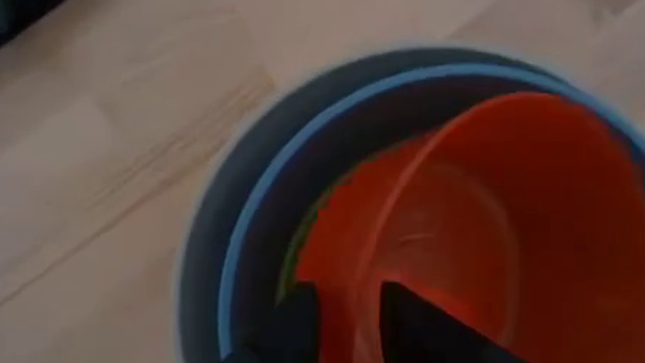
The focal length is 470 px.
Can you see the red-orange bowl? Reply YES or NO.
YES
